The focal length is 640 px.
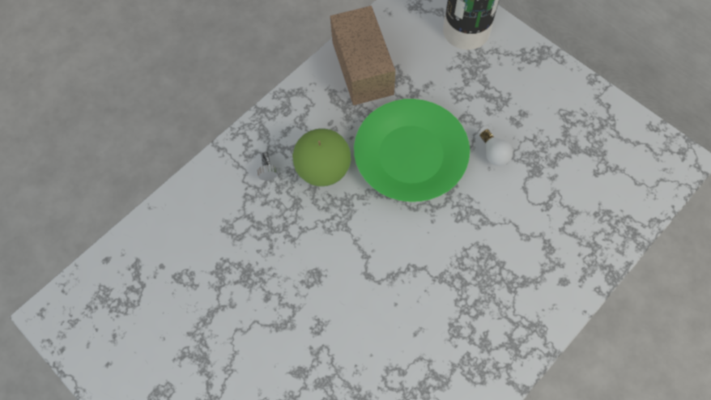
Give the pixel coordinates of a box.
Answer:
(363,55)

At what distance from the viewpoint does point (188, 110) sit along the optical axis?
1839 mm

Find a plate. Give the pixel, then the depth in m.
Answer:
(411, 150), 0.958 m

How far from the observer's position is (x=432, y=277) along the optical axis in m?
0.887

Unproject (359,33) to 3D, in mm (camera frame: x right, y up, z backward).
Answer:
(5, 249, -964)

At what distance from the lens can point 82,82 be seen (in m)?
1.885

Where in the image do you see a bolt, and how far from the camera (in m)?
[266,168], 0.925 m

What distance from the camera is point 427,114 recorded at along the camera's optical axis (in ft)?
3.183

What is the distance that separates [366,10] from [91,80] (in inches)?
47.49

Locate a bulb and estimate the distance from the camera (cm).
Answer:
(496, 149), 91.9 cm

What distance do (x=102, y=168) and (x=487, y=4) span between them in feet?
4.071

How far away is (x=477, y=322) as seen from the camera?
861mm

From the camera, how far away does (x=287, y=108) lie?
99.6 cm

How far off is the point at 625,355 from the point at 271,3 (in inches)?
55.15

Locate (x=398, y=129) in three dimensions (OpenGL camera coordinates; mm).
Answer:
(64, 107, -972)

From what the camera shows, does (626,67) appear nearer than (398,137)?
No

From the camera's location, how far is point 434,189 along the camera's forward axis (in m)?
0.921

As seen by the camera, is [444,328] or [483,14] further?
[483,14]

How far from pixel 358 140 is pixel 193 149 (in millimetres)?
959

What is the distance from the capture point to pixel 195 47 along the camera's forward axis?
192.3 cm
